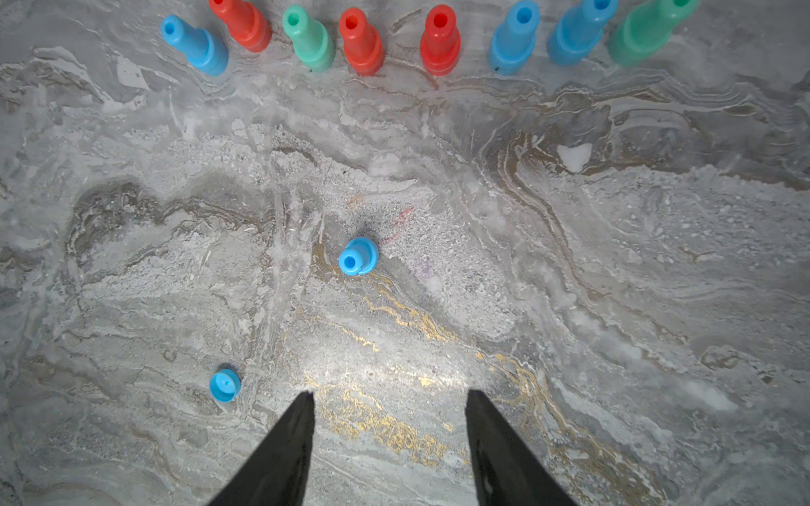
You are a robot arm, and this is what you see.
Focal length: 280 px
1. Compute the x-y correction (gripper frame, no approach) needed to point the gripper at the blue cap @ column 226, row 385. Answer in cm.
Left by 15 centimeters, down by 13 centimeters
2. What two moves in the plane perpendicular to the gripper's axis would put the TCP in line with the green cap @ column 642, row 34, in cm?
Right by 14 centimeters, up by 12 centimeters
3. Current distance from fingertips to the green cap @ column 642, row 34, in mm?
Approximately 225 millimeters
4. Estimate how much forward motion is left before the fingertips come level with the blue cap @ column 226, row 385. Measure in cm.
Approximately 11 centimeters
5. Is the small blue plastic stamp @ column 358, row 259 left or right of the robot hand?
Left
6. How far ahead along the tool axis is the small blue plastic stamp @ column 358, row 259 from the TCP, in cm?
Approximately 10 centimeters
